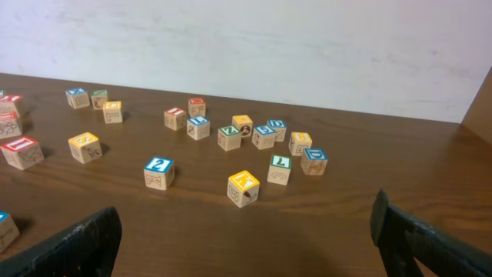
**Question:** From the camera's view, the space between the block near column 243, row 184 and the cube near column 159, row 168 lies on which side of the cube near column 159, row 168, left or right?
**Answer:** right

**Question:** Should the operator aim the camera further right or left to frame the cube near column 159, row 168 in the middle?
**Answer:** left

